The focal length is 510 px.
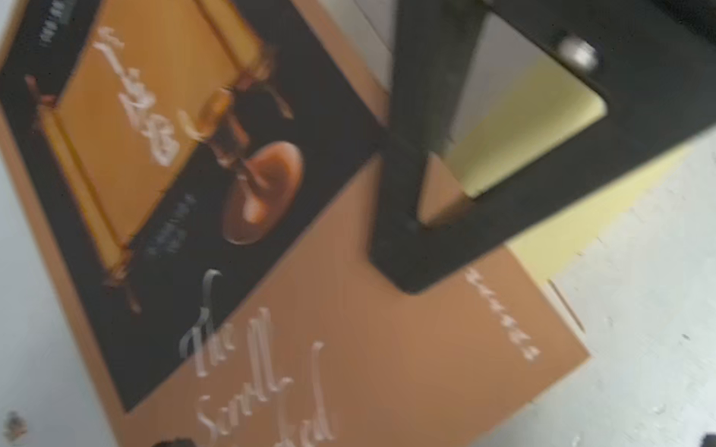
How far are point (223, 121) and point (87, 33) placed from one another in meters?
0.074

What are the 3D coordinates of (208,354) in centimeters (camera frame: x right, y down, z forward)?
(-4.5, 3.6, 16.5)

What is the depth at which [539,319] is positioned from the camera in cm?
11.1

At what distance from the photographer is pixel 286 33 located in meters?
0.128

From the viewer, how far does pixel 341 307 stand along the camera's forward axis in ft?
0.436

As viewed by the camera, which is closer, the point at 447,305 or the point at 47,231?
the point at 447,305

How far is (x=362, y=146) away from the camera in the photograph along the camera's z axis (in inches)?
4.74

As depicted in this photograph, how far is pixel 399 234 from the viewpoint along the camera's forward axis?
0.377ft

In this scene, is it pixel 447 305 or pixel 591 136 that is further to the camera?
pixel 447 305

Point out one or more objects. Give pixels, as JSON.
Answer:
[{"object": "note", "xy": [530, 121]}]

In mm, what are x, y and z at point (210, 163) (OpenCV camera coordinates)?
(-43, -17, 153)

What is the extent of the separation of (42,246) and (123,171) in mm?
64

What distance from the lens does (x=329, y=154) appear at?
4.98 inches

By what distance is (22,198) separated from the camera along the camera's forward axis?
0.722ft

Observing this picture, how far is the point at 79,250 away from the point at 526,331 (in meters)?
0.166

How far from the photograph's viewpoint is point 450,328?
11.9cm

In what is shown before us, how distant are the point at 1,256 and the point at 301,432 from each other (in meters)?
0.167

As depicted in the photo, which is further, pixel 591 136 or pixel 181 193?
pixel 181 193
